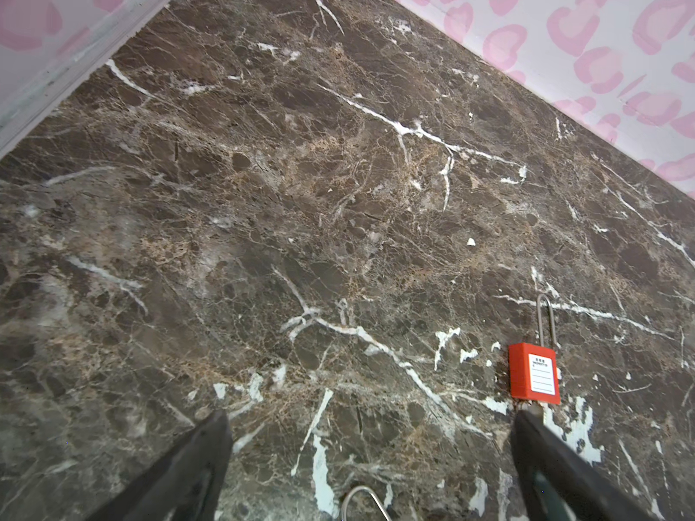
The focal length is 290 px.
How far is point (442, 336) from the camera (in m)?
0.27
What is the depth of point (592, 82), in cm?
44.6
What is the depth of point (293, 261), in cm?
24.6
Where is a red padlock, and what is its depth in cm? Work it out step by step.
Location: (533, 371)
Endpoints: (509, 351), (550, 348)
Size in the image = √((550 - 509)² + (351 - 348)²) = 41 px
True size ≈ 3.8 cm
Distance = focal length × true size / size in the image = 290 × 3.8 / 41 = 26.9 cm
